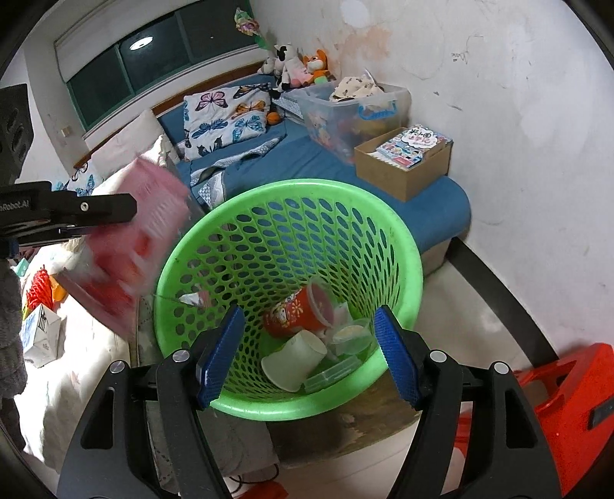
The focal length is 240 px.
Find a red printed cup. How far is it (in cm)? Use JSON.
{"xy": [307, 309], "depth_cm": 34.3}
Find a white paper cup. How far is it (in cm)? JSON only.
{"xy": [288, 366], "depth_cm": 31.6}
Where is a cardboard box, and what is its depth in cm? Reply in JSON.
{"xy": [399, 182], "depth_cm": 60.7}
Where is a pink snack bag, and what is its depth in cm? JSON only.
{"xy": [118, 265], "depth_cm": 12.3}
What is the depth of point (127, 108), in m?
1.471
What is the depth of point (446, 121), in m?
0.583
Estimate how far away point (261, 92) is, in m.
1.291
